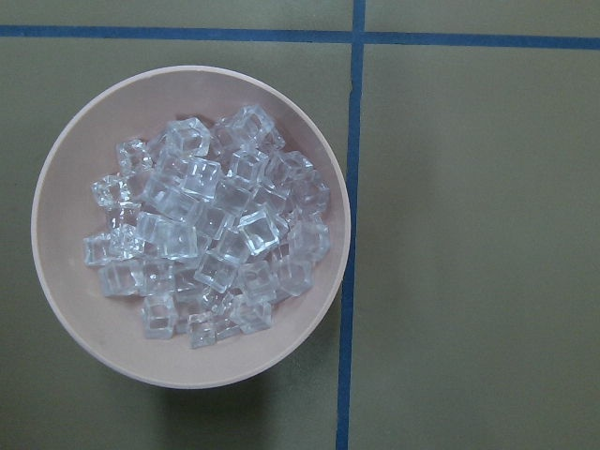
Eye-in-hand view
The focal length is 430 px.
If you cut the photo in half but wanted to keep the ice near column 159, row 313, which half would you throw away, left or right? right
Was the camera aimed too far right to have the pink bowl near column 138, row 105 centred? yes
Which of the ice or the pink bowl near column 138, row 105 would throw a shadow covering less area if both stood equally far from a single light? the ice
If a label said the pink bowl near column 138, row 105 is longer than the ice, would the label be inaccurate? no
